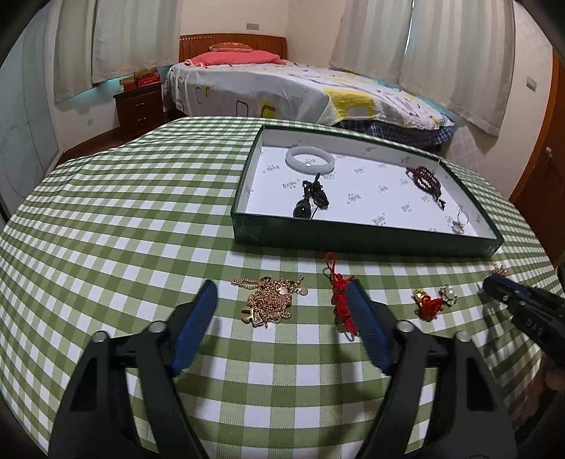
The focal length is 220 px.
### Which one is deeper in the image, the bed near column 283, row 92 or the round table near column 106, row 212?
bed

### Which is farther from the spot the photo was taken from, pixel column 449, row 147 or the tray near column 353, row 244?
pixel column 449, row 147

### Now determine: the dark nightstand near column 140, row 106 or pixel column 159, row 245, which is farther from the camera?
dark nightstand near column 140, row 106

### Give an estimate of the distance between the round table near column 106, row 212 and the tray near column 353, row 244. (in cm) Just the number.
26.4

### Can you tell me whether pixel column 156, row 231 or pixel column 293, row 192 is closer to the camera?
pixel column 156, row 231

